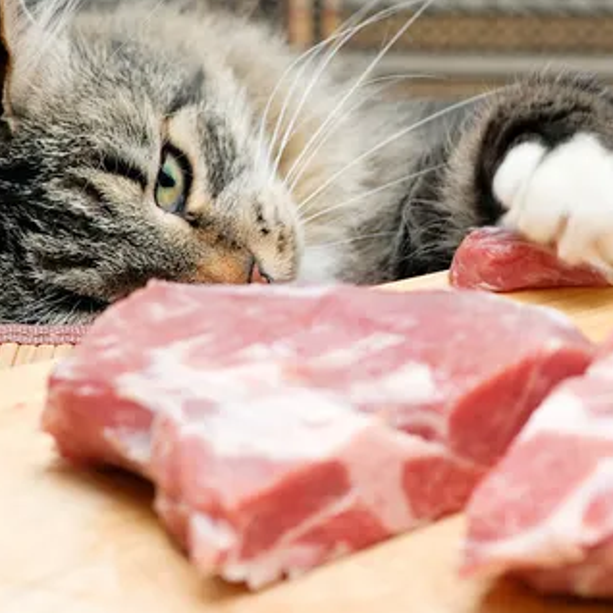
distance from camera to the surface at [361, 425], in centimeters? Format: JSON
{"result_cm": 41.6}
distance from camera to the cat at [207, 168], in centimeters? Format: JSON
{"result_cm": 57.2}
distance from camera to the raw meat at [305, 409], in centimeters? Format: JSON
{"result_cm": 42.3}
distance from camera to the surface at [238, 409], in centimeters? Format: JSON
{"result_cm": 42.3}
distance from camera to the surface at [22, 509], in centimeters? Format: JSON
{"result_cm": 42.7}
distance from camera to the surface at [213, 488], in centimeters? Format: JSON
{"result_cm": 40.2}
